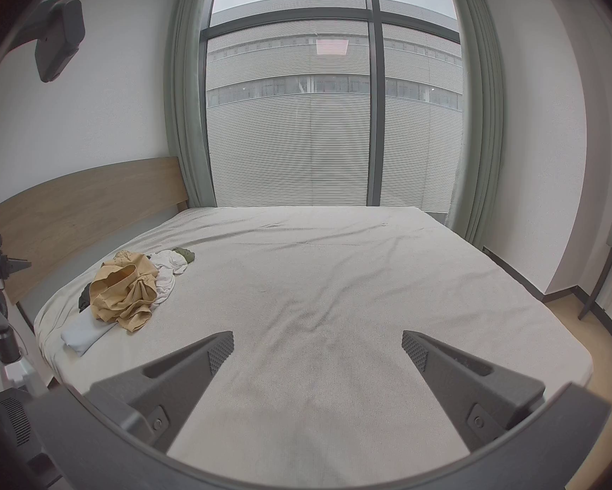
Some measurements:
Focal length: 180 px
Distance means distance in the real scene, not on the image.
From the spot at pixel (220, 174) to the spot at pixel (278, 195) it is 0.56 meters.
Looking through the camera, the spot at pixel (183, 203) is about 1.43 meters away.
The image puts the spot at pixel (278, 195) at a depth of 1.54 meters.
